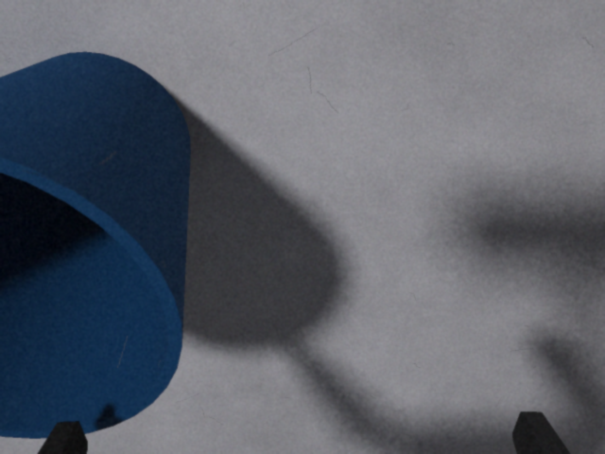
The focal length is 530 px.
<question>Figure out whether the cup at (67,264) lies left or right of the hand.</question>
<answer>The cup at (67,264) lies to the gripper's left.</answer>
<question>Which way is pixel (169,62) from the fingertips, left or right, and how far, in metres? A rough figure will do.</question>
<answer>Seen from the wrist camera, pixel (169,62) is offset from the fingertips by 0.04 metres to the left.</answer>
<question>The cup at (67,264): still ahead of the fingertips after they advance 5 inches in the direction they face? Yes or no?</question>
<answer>no</answer>
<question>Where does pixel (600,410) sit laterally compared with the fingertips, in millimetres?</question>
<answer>For the fingers to line up with pixel (600,410), the hand should shift 153 millimetres to the right.</answer>
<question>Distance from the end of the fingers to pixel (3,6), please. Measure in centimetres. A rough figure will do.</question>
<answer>The gap from the gripper tips to pixel (3,6) is around 14 centimetres.</answer>
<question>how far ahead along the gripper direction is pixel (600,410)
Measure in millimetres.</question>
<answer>Depth-wise, along the approach, pixel (600,410) lies in front of the fingers by 88 millimetres.</answer>
